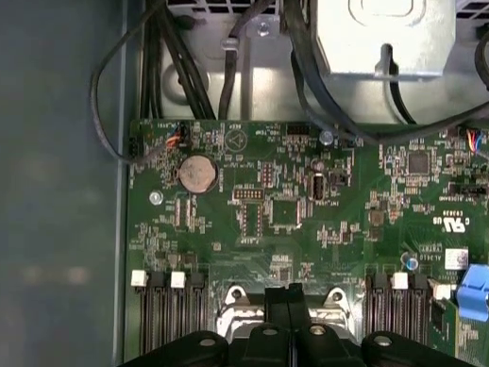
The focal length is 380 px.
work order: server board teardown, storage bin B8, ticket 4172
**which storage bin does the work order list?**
bin B8

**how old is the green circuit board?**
i can't tell its age from a photo.

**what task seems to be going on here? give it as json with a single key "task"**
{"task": "working on or taking apart a computer"}

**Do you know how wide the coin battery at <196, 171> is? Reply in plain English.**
The real width of the coin battery at <196, 171> is roughly 0.8 inches.

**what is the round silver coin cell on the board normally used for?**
keeping the clock and settings powered

